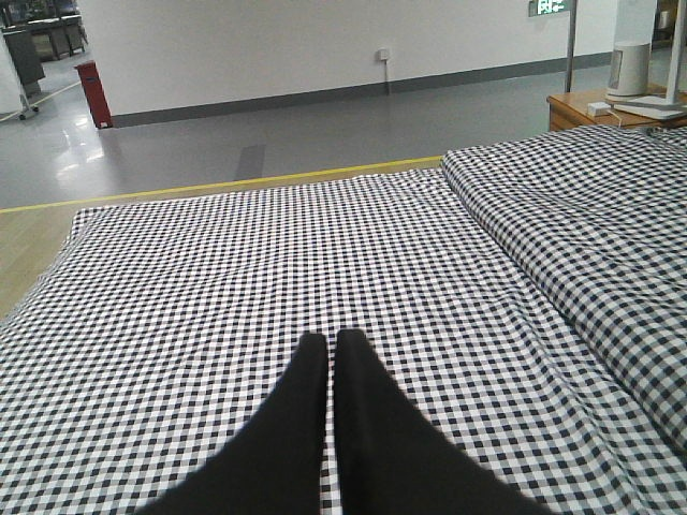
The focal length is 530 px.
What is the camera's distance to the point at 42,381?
875 millimetres

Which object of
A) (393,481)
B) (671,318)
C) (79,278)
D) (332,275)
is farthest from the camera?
(79,278)

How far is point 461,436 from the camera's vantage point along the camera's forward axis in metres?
0.658

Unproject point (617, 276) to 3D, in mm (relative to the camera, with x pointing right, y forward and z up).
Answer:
(422, 785, -62)

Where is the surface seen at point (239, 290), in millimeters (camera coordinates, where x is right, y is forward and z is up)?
(-179, 1046, -111)

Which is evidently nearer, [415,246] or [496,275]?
[496,275]

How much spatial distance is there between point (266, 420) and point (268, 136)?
4.011m

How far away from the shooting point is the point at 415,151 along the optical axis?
323.4cm

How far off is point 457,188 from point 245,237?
52.9cm

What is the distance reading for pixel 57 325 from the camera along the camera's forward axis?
1027 mm

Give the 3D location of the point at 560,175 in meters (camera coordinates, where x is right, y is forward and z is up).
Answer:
(0.509, 1.177, 0.130)

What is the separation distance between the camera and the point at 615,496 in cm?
55.4

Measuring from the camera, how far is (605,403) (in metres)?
0.663

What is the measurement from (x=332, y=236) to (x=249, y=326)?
343 mm

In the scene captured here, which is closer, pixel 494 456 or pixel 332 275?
pixel 494 456

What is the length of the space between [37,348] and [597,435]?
2.977 feet

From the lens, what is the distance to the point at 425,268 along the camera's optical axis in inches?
40.23

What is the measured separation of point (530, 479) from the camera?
0.593 m

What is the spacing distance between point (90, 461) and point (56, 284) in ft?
1.922

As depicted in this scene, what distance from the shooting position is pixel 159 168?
3664 mm

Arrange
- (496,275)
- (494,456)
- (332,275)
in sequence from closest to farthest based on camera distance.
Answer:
(494,456), (496,275), (332,275)

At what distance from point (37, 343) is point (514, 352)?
0.829 metres

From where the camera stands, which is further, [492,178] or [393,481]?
[492,178]
